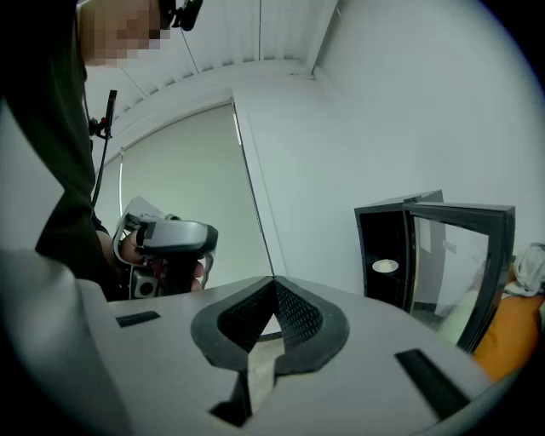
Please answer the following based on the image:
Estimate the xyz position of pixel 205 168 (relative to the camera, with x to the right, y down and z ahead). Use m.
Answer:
(-0.644, -0.450, 1.084)

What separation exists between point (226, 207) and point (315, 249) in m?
0.828

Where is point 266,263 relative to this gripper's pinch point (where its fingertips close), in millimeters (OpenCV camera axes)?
(-56, 350, 947)

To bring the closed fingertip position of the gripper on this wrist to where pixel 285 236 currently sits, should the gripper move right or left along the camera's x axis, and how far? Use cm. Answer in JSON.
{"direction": "right", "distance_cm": 9.7}

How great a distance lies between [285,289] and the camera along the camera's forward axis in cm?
8.7

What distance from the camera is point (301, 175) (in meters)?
1.035

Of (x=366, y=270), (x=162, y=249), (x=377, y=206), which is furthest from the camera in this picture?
(x=366, y=270)

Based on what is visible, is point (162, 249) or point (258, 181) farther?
point (258, 181)

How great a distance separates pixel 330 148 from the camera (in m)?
1.051

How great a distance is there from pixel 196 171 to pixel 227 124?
1.900 feet

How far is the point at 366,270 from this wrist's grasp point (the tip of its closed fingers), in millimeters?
854

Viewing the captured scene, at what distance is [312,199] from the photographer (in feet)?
3.379

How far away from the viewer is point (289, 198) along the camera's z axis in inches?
40.37

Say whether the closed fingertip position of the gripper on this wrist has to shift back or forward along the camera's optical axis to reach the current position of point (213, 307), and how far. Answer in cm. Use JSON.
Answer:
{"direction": "back", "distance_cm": 4.9}

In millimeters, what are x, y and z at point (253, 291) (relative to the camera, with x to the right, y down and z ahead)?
(-14, 52, 80)

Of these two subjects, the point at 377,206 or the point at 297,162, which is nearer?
the point at 377,206

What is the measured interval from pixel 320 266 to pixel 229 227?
84.3cm

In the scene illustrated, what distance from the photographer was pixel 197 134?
1.106 meters

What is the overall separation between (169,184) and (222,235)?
2.591 ft

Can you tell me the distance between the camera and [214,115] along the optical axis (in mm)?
1125

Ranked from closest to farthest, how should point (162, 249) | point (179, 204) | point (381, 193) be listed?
point (162, 249), point (381, 193), point (179, 204)

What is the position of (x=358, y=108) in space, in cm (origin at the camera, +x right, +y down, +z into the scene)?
(77.8, -100.2, 86.0)

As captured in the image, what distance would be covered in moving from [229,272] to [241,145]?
114.3 centimetres

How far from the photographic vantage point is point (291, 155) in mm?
1041

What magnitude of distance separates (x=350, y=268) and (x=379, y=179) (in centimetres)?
83.1

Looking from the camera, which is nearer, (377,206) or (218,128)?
(377,206)

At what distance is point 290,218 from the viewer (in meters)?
1.020
